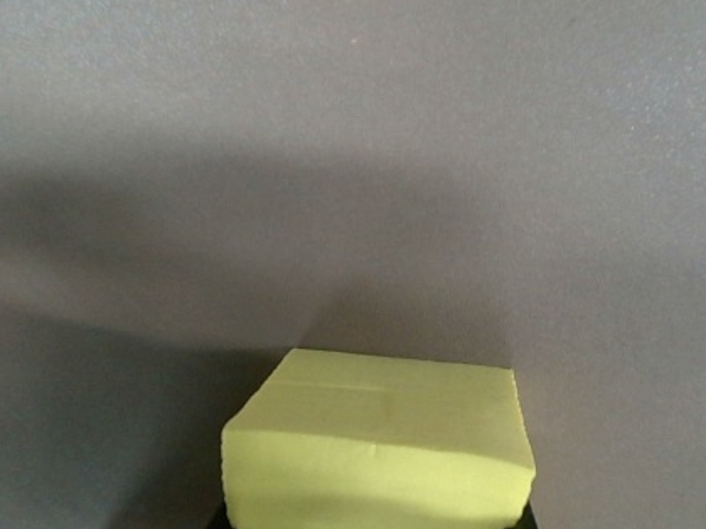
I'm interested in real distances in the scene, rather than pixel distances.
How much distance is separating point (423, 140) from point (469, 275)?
0.038 meters

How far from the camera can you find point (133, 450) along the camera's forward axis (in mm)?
202

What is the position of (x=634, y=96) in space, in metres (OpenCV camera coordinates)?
(0.072, -0.043, 0.160)

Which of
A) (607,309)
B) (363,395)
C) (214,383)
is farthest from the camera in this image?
(214,383)

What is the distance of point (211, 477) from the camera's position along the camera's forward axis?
0.199 metres

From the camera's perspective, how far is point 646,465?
0.174m

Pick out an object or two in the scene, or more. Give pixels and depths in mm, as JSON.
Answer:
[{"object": "pale yellow cube", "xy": [379, 489], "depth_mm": 124}]

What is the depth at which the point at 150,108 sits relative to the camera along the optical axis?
18.4 cm

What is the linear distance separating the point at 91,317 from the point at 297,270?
63mm

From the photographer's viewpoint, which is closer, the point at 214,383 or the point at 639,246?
the point at 639,246

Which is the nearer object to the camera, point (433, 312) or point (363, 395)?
point (363, 395)

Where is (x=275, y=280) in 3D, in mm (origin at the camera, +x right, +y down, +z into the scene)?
(-21, 5, 185)

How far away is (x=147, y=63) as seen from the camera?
0.597 feet

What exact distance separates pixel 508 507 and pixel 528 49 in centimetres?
11.0

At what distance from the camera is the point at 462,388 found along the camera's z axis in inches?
6.24

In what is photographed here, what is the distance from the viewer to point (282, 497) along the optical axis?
127mm

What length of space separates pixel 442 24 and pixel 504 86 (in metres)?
0.022

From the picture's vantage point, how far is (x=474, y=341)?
0.177 metres
